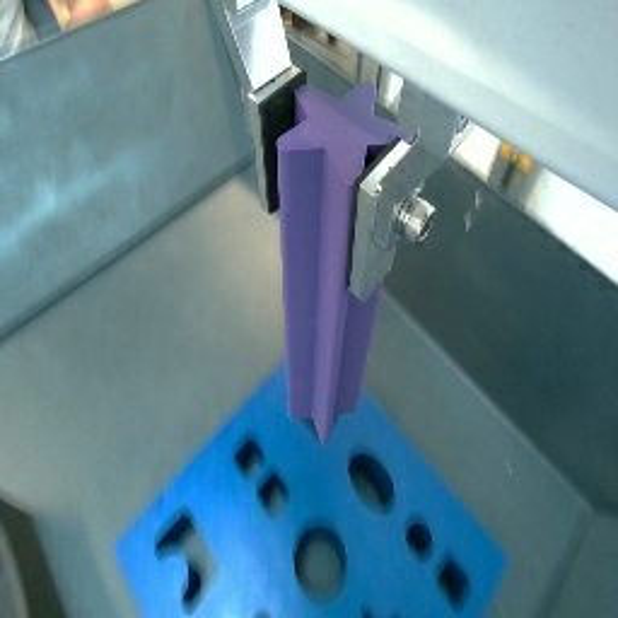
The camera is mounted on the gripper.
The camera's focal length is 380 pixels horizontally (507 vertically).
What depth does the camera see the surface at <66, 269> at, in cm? 46.8 cm.
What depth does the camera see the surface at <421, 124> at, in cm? 9.8 cm.
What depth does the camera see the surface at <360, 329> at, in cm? 16.9 cm.
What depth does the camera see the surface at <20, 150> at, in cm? 43.2 cm.
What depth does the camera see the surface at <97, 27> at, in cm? 45.3 cm.
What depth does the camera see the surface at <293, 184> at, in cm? 12.3 cm.
